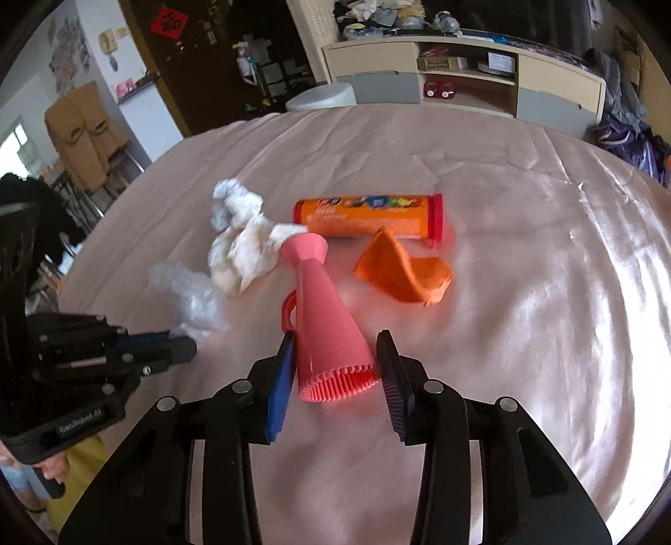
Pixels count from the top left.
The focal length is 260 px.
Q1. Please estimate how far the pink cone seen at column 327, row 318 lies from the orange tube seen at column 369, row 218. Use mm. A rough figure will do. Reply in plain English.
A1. Best guess: 69 mm.

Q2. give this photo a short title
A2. gripper over a messy pink cover

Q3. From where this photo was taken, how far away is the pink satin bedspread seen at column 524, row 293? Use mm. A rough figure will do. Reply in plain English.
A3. Its depth is about 119 mm.

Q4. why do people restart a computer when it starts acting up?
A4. restarting clears the memory and closes stuck programs, so everything gets a fresh start.

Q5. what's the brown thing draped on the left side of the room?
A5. a jacket

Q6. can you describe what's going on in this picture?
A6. black gripper jaws are reaching toward a few small items scattered on a shiny pale pink surface. behind it there's a cluttered room with a low cabinet, a dark door and a brown jacket hanging over a chair.

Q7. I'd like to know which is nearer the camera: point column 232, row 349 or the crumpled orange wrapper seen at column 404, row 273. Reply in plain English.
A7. The crumpled orange wrapper seen at column 404, row 273 sits closer.

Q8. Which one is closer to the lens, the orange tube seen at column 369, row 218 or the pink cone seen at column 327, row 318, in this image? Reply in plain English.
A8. That's the pink cone.

